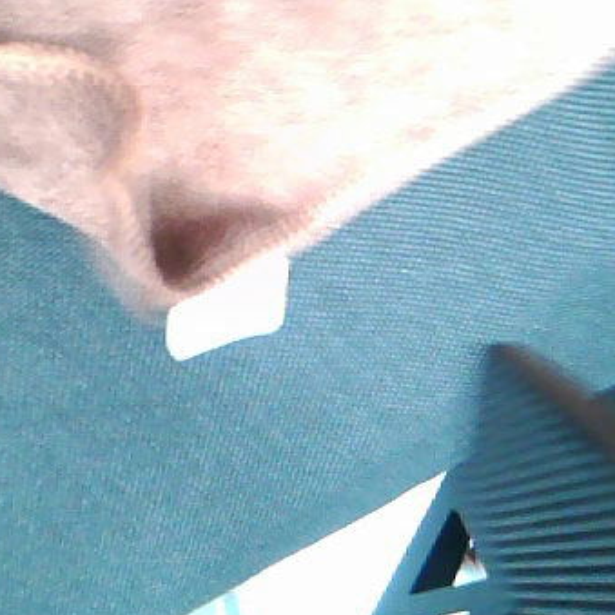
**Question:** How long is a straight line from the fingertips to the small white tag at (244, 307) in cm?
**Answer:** 9.9 centimeters

